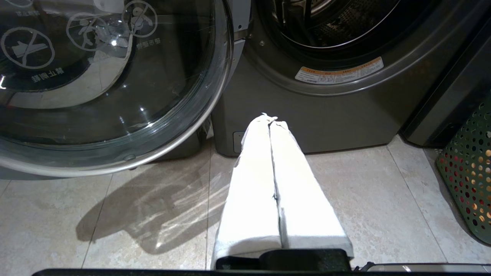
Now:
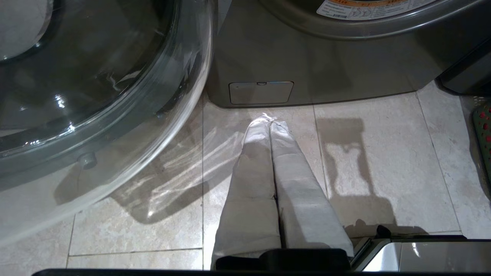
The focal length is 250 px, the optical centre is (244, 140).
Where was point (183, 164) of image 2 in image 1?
[191, 202]
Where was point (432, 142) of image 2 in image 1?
[406, 184]
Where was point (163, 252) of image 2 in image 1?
out of view
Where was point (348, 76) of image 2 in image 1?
[326, 127]
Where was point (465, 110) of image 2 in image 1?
[430, 159]
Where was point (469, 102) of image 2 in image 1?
[431, 153]
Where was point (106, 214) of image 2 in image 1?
[118, 245]
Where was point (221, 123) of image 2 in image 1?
[225, 169]
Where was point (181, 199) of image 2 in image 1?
[187, 232]
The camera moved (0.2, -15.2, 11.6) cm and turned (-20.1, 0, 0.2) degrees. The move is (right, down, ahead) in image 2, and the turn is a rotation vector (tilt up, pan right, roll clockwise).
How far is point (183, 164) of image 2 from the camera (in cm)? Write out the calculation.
Same point in image 1: (191, 202)
Lens distortion: small
With the camera's turn undone = (191, 202) rotated by (20.1, 0, -0.2) degrees = (192, 113)
Disparity in y = 113 - 164 = -51 px
Pixels from centre = 113 - 140 = -27 px
Depth = (focal length · move down - pixels from centre · move ahead) / disparity = (250 · (-15.2) - (-27) · 11.6) / (-51) = (-3800 - (-313.2)) / (-51) = -3486.8 / (-51) = 68.4 cm
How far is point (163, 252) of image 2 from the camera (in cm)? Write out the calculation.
Same point in image 1: out of view, so can't triangulate
Depth by eye ≈ 61.4 cm
